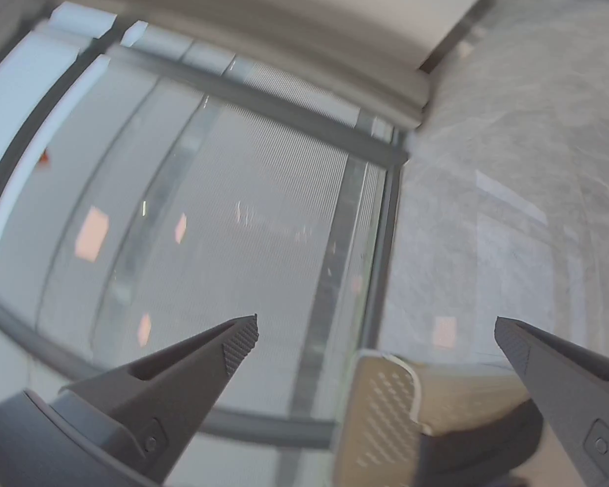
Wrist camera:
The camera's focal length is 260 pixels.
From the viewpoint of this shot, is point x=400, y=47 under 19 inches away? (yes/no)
No.
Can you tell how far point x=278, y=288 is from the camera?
47.6 inches.
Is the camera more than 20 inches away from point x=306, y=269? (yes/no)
Yes.
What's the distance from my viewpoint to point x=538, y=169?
19.6 inches.
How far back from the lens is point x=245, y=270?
46.8 inches.
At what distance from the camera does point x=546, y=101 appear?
18.4 inches.
